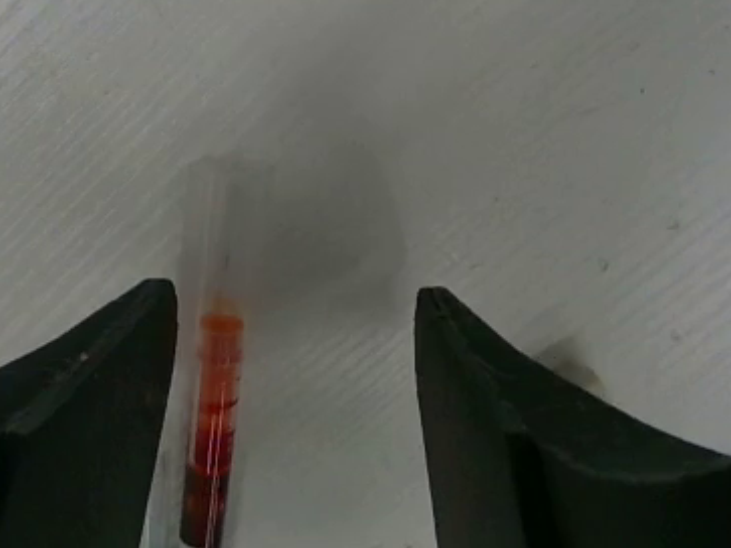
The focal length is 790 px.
Find the real distance, not the image one, between the surface at (377, 101) and the surface at (127, 538). Give it in inches. A rough figure will do.
3 in
Find the real distance, not the image one, between the surface at (180, 468) and the surface at (266, 77). Give it in inches. A rough figure will do.
3 in
Find the real distance, not the image one, between the surface at (683, 220) and the surface at (19, 55). Give it in inches. A rough figure will do.
5 in
what is distance of the surface at (19, 55) to the camera
Give it in inches. A rough figure will do.
5 in
how far away is the surface at (683, 220) from the camera in this shot
Give it in inches. A rough figure will do.
7 in
